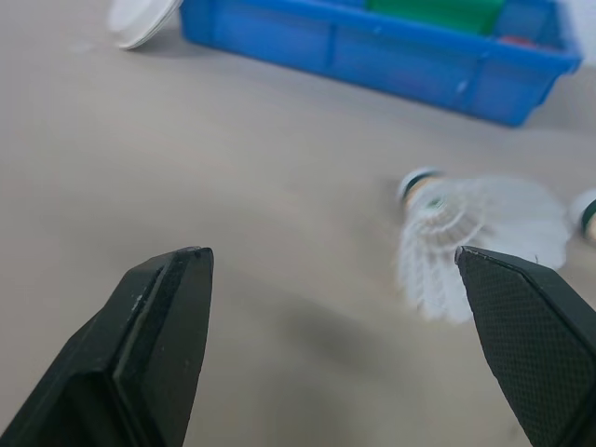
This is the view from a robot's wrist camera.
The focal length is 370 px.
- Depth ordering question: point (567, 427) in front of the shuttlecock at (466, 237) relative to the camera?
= yes
